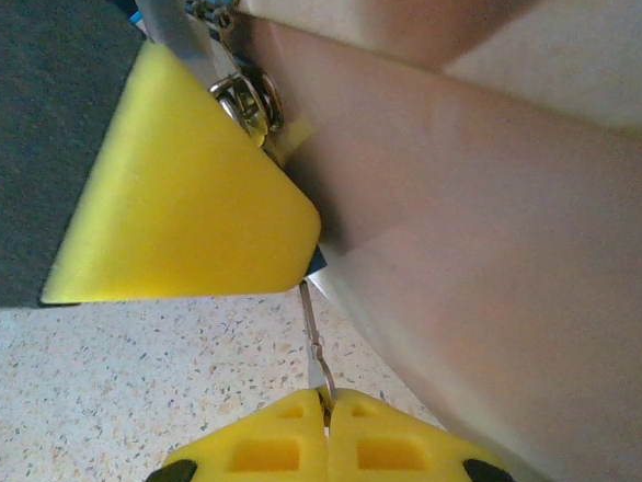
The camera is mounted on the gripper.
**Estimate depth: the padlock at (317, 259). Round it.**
It's roughly 8 cm from the lens.

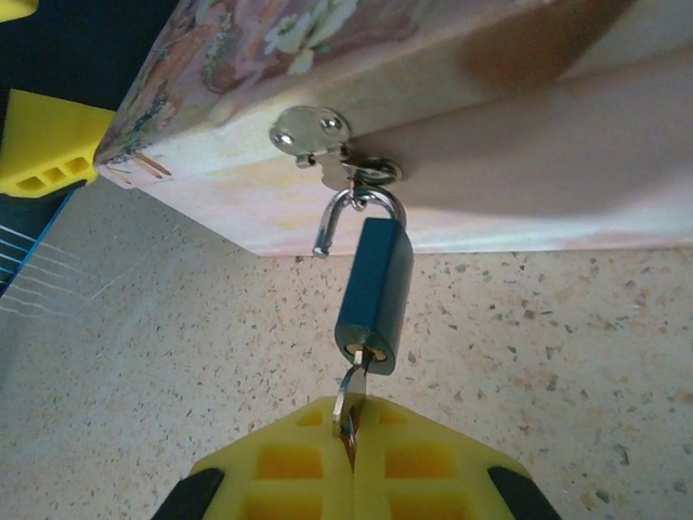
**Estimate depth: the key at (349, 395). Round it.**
It's roughly 8 cm from the lens.

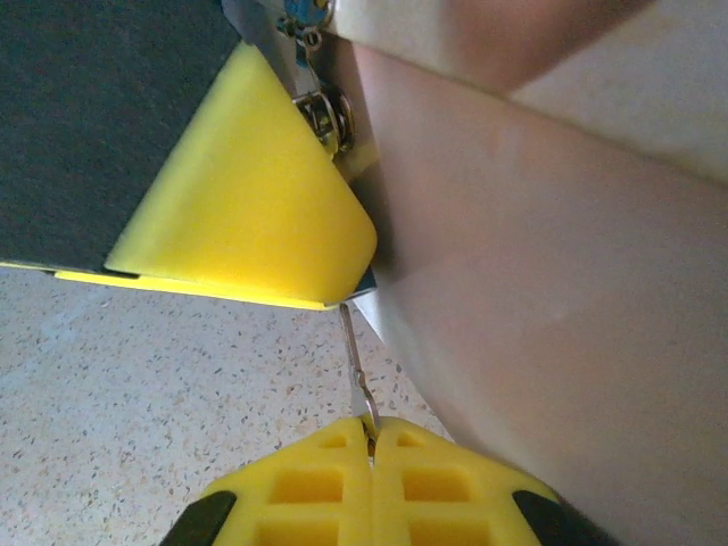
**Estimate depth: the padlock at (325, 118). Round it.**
It's roughly 9 cm from the lens.

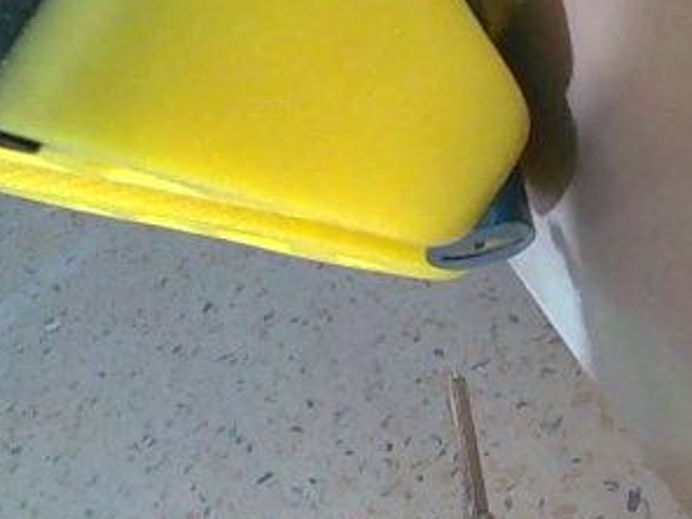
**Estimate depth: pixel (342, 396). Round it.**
It's roughly 24 cm from the lens.

